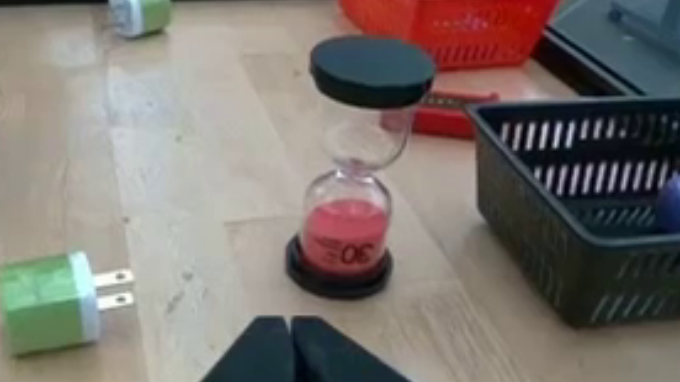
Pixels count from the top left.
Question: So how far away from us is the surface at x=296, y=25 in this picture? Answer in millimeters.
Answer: 595 mm

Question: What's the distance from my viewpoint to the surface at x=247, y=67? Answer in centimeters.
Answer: 52.1 cm

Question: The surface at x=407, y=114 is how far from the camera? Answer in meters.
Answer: 0.302 m

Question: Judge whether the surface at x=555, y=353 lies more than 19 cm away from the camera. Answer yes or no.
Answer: yes

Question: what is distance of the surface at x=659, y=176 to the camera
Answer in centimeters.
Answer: 42.8 cm

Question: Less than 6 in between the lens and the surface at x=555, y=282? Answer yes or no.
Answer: no

